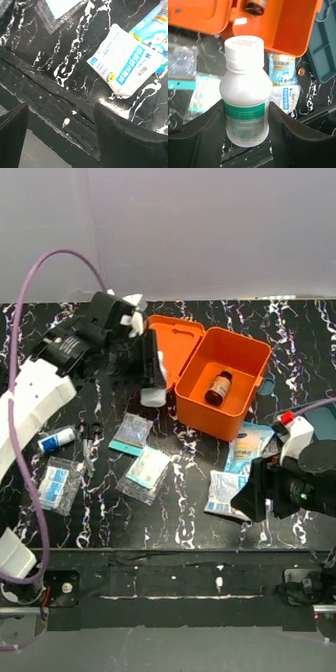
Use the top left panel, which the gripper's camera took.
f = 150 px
Judging by the image, how wide do you think the white-and-blue packet at (127, 59) is?
(a) 2.4 inches
(b) 4.1 inches
Answer: (b)
How far off is the white-and-blue packet at (127, 59) from whoever took this picture?
(a) 6.1 inches
(b) 3.5 inches
(c) 10.5 inches
(d) 18.3 inches
Answer: (c)
